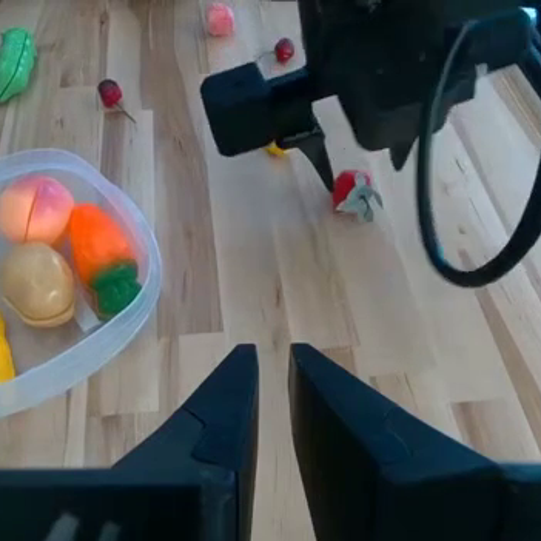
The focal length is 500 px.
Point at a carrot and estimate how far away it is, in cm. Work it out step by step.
Position in the image: (104, 255)
Edge pixels: (76, 270), (128, 243)
Span in pixels = sqrt((128 - 76)**2 + (270 - 243)**2) = 59 px
True span ~ 3.7 cm
Distance from the camera = focal length * true span / span in pixels = 500 * 3.7 / 59 = 31.4 cm
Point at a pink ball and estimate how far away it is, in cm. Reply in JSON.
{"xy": [227, 23], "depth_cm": 51.0}
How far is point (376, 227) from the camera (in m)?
0.382
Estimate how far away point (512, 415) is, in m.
0.305
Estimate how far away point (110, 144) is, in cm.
42.8
